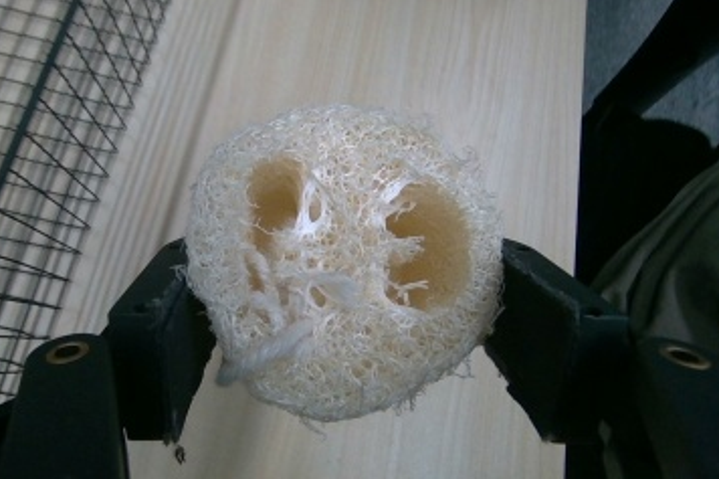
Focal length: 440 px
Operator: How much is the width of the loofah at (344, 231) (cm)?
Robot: roughly 5.9cm
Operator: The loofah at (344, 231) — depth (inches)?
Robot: roughly 3.2in
